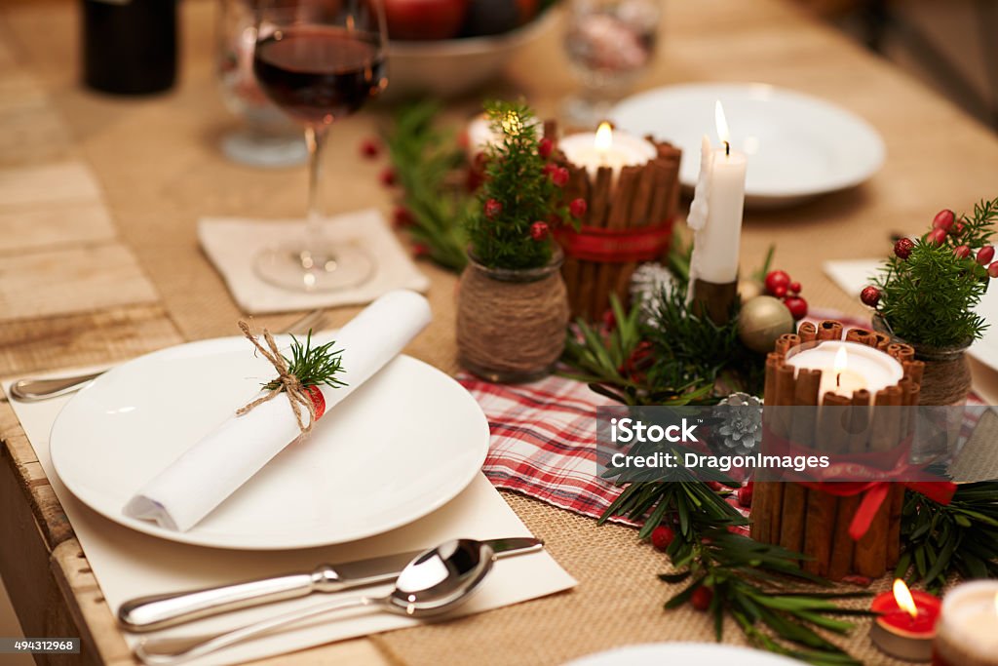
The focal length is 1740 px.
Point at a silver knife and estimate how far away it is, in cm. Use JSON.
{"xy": [283, 588], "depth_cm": 94.8}
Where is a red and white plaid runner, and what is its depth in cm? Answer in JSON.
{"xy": [562, 441], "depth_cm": 112.3}
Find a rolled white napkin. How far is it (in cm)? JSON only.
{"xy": [274, 419], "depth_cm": 102.5}
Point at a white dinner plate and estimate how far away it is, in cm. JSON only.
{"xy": [304, 481], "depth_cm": 102.7}
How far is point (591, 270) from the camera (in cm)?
126.4
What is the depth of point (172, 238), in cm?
141.4
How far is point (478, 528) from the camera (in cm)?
102.7
